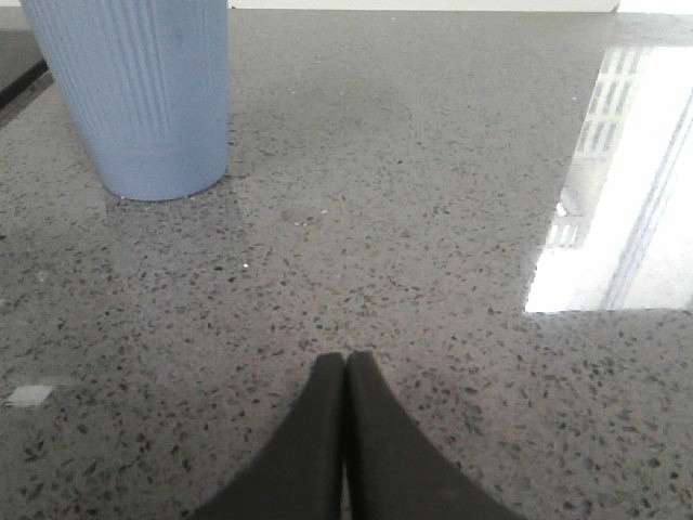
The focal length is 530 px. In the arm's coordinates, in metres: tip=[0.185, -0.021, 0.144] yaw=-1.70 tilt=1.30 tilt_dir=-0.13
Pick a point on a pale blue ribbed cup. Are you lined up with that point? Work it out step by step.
Pale blue ribbed cup: pixel (138, 65)
Where the gripper would land if lowered vertically: (355, 475)
Offset right in the picture: about -0.073 m
Offset up in the picture: about 0.116 m
Picture right, in the arm's axes = (cos(yaw), sin(yaw)) = (cos(-1.70), sin(-1.70)) = (-0.129, -0.992)
Picture up, in the arm's axes = (-sin(yaw), cos(yaw)) = (0.992, -0.129)
Move = offset right * picture right + offset up * picture up = -0.073 * (-0.129, -0.992) + 0.116 * (0.992, -0.129) = (0.124, 0.057) m
Target = tip + move = (0.185, -0.021) + (0.124, 0.057) = (0.309, 0.036) m
Distance to move = sqrt(0.124^2 + 0.057^2) = 0.136 m
Lined up (within 0.02 m)? 0.136 >= 0.02, so no
